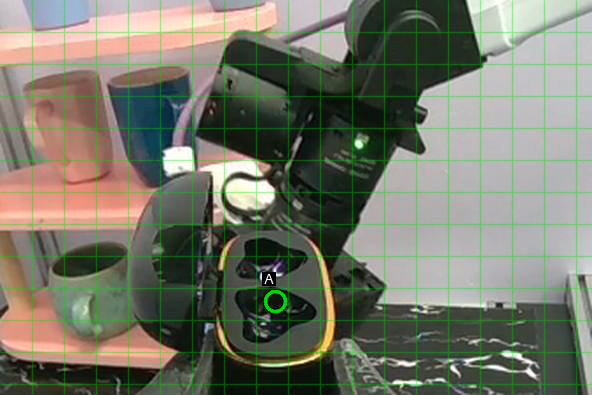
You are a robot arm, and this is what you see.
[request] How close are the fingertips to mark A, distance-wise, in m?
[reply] My estimate: 0.020 metres.
